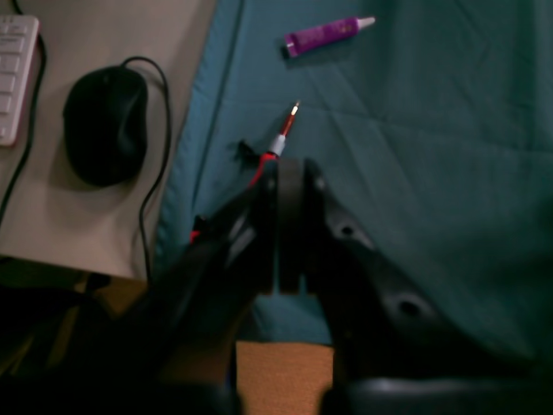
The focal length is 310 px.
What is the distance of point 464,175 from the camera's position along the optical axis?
0.26 meters

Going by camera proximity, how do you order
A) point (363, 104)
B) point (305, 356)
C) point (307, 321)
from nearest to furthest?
1. point (307, 321)
2. point (363, 104)
3. point (305, 356)

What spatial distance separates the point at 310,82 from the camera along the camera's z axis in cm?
29.1

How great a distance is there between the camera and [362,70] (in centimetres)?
29.1

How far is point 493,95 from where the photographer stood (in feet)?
0.91

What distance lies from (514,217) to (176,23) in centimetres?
35.7

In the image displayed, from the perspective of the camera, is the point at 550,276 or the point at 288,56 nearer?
the point at 550,276

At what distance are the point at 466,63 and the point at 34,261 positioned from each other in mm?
434

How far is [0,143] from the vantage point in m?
0.28

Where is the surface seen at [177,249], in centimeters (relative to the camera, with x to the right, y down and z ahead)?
(-7.6, 3.2, 24.5)

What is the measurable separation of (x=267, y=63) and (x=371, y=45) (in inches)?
4.01

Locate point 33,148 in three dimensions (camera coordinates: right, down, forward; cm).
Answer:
(-21.6, -5.2, 28.6)

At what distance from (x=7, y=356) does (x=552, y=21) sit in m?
0.79

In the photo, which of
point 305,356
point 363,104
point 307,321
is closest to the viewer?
point 307,321

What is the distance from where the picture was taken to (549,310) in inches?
9.09

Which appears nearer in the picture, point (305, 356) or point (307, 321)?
point (307, 321)

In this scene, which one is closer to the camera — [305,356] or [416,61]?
[416,61]

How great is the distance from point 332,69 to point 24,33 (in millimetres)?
283

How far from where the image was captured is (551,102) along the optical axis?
0.898 feet

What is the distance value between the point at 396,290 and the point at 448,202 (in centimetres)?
22.9

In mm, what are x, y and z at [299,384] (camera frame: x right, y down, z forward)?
(70, 527, 922)

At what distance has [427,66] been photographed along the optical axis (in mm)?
289

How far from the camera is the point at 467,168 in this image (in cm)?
26.2
